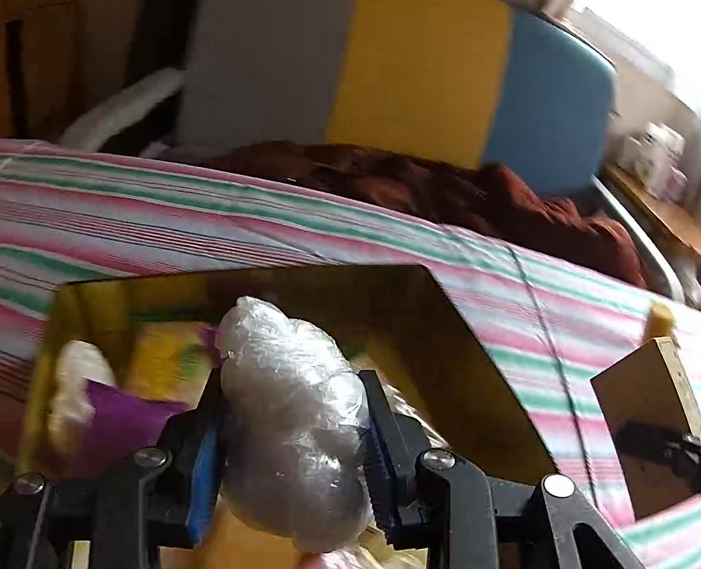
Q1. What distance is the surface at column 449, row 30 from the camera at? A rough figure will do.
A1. Somewhere near 81 cm.

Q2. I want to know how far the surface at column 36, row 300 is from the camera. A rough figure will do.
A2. The camera is 26 cm from the surface at column 36, row 300.

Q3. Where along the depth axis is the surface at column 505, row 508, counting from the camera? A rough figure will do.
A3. Looks like 7 cm.

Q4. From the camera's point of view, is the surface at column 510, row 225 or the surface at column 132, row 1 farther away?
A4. My answer is the surface at column 132, row 1.

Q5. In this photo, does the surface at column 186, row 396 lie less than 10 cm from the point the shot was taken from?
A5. No

